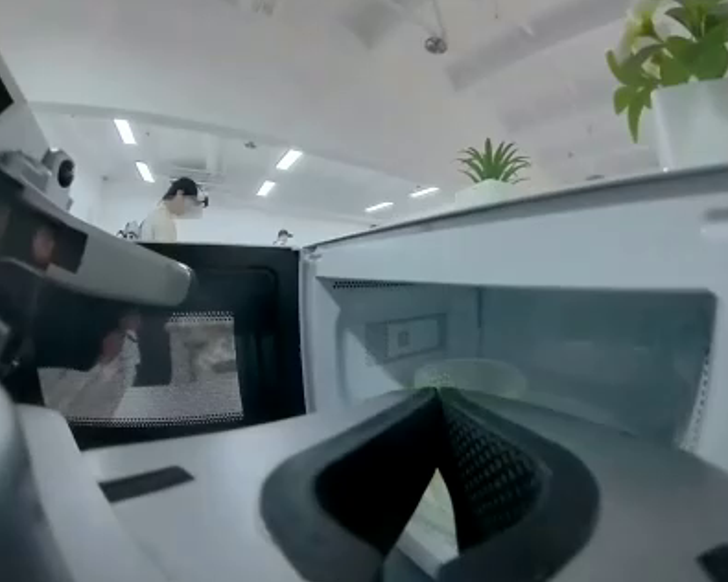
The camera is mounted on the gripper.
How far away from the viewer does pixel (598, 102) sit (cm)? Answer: 222 centimetres.
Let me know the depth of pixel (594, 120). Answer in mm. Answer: 2523 millimetres.
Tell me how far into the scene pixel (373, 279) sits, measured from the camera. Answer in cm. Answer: 18 centimetres.
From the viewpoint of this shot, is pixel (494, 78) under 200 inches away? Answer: Yes.
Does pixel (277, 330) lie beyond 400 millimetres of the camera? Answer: No.
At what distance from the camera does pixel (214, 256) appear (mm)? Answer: 252 millimetres.
